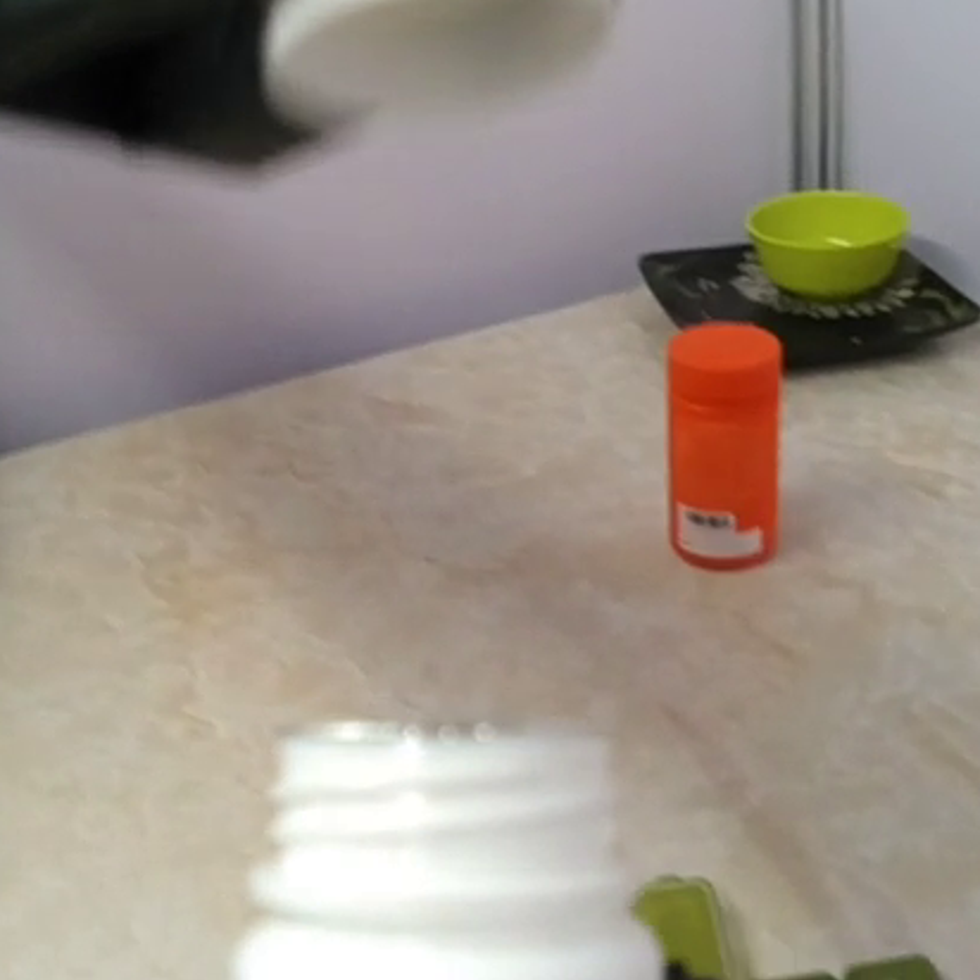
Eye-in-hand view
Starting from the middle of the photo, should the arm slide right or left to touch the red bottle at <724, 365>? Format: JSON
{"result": "right"}
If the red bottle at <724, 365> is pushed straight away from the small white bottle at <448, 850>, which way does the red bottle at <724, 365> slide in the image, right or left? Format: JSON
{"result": "right"}
